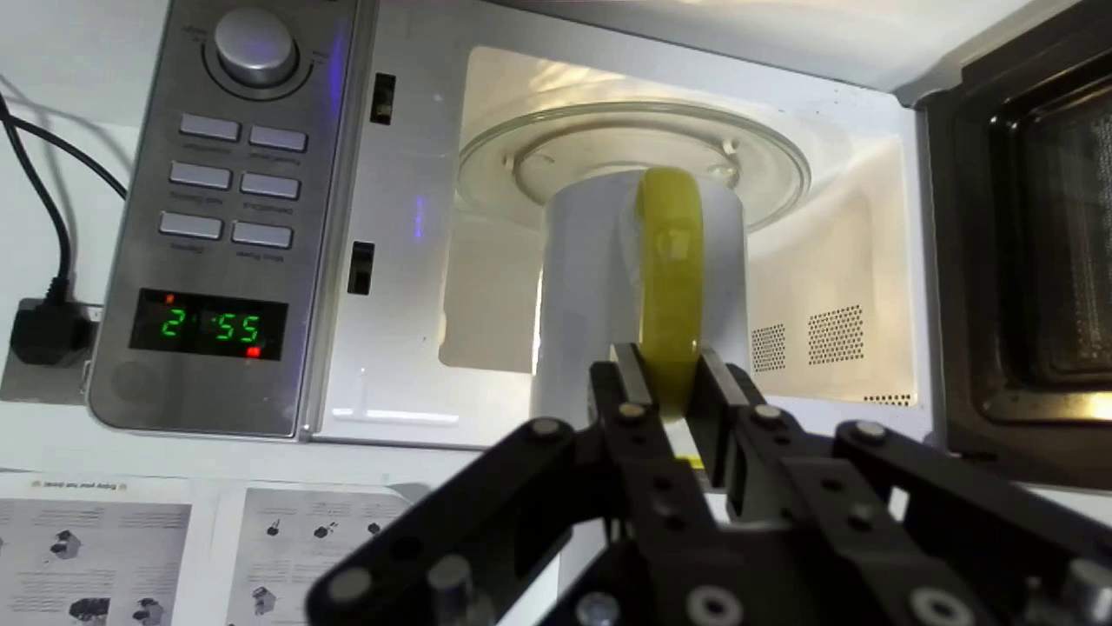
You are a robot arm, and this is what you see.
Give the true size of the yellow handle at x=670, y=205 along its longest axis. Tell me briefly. Estimated 0.070 meters.
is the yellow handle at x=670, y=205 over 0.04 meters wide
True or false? false
